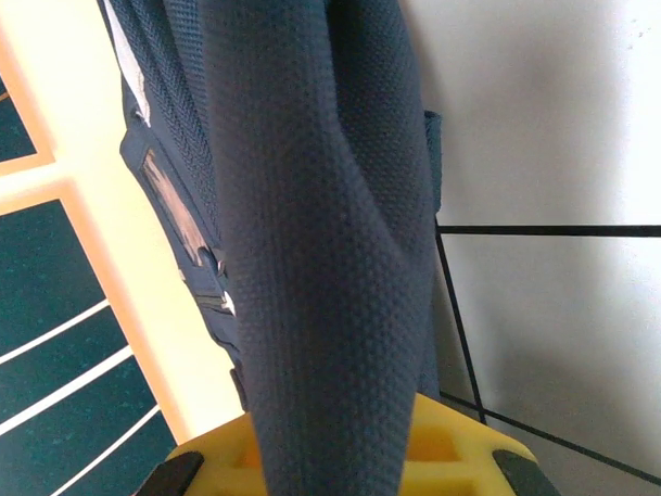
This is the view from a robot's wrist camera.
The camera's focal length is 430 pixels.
Query: The spot at pixel <335, 412> is it farther from camera than the spot at pixel <536, 295>? Reply YES or NO.
Result: NO
Query: Checking: how far is the spot at pixel <601, 326> from my camera right now in mm? A rough figure will do.
Result: 150
Query: Calculate the distance from the padded shoulder strap at pixel <315, 256> to the spot at pixel <601, 326>. In mm, please. A rough figure will do.
Result: 140
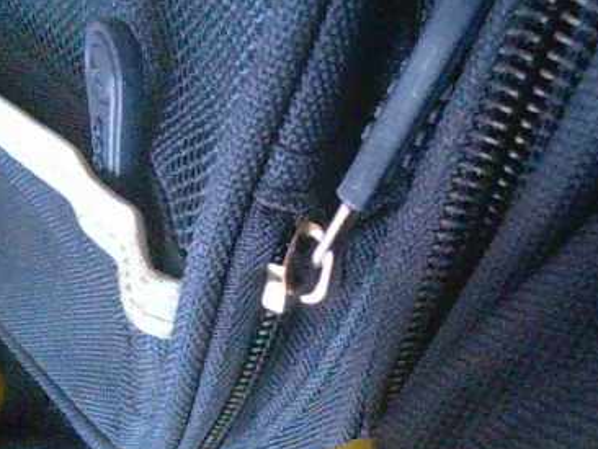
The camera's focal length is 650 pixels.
Query: The zipper slider at pixel <293, 266> is it farther from camera than the open zipper track at pixel <518, 115>? Reply YES or NO.
Result: YES
Query: Checking: how far is the spot at pixel <257, 425> from my camera right now in mm? A rough figure will do.
Result: 118
Query: Calculate the distance from the zipper slider at pixel <293, 266> to the spot at pixel <386, 245>. In mm, please. A rough figure will do.
Result: 14
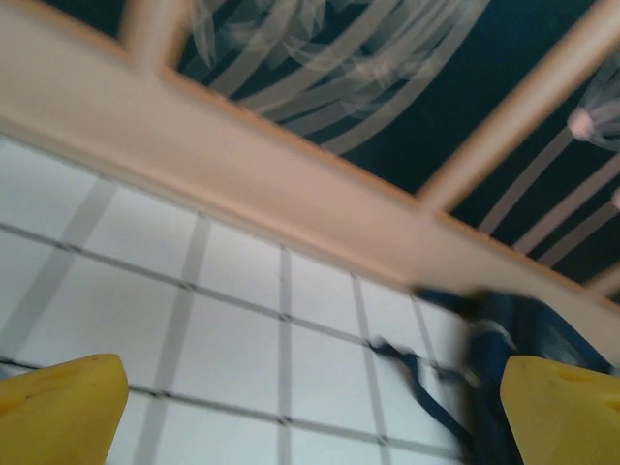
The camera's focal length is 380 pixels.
Query: The back wall at pixel <292, 194> is it farther from camera than the spot at pixel <410, 431>? Reply YES or NO.
Result: YES
Query: Checking: how far is the spot at pixel <346, 393> from my camera right now in mm? A rough figure will do.
Result: 355
Query: Calculate the distance from the back wall at pixel <292, 194> to the spot at pixel <346, 393>. In mm, please. A rough figure will do.
Result: 222
